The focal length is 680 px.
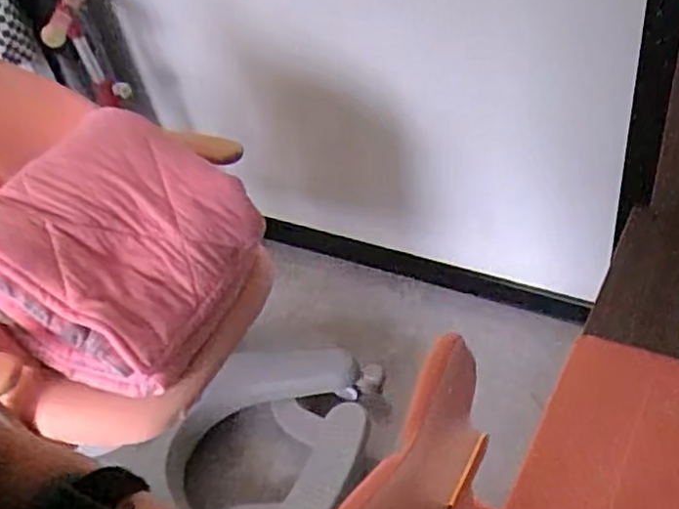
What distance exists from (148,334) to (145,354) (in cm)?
2.5

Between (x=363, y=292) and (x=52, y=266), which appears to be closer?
(x=52, y=266)

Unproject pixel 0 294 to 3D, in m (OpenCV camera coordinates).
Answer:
(-0.407, 0.051, 0.929)

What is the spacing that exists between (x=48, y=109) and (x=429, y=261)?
0.943 m

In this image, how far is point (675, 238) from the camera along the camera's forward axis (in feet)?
2.394

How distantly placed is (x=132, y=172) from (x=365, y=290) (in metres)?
0.926

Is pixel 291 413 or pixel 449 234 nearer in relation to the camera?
pixel 291 413

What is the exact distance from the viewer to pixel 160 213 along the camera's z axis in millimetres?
1006

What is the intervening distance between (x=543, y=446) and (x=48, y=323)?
0.653 meters

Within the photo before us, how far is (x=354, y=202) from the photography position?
5.652 feet

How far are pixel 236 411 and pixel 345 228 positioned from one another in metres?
0.545

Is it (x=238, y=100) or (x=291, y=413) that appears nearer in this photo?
(x=291, y=413)

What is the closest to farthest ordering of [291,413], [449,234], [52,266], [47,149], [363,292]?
[52,266] < [47,149] < [291,413] < [449,234] < [363,292]

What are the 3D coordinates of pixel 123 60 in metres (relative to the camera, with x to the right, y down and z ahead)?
(-0.454, -0.421, 1.606)

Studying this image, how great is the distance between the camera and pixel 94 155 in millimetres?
1017

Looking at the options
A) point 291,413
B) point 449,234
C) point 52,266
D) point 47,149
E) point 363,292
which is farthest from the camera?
point 363,292

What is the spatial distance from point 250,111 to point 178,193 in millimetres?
682

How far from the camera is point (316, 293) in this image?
174.1 cm

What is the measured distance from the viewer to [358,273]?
1841mm

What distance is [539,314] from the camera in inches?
63.51

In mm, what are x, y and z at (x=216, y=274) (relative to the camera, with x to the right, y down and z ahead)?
(-172, 30, 1038)

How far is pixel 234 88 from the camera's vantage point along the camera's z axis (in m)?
1.623

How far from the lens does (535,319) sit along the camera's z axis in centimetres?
162.7
